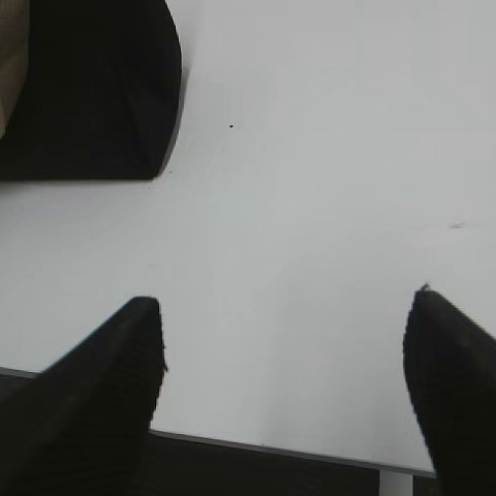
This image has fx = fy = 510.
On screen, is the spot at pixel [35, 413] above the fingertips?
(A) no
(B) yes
A
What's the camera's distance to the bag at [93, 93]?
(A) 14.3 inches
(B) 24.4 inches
A
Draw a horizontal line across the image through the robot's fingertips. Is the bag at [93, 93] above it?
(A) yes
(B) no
A
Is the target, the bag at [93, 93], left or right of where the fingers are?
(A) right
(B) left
B
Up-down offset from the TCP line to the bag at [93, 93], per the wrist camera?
up: 0.4 inches
